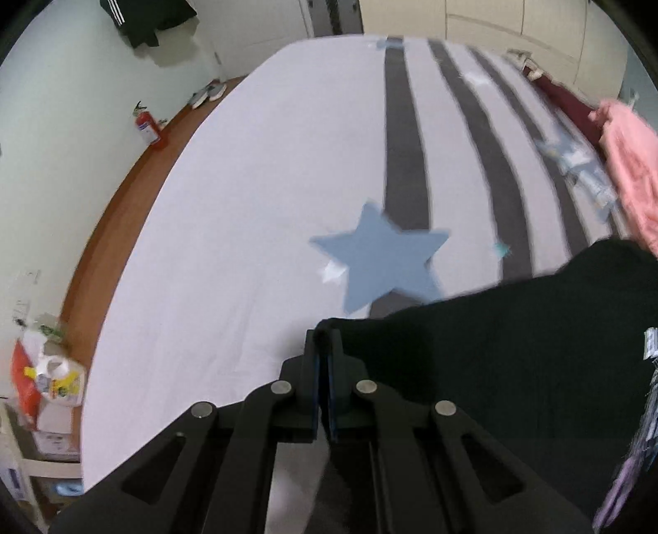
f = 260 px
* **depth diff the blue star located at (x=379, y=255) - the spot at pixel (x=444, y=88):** -99 mm
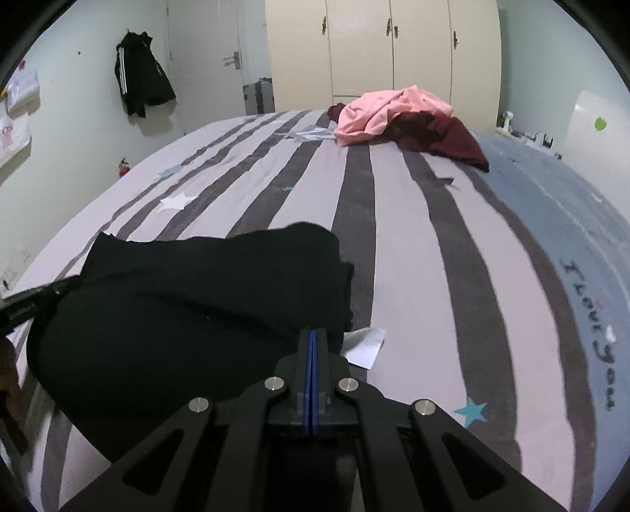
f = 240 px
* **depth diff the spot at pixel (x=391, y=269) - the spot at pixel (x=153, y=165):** -357 mm
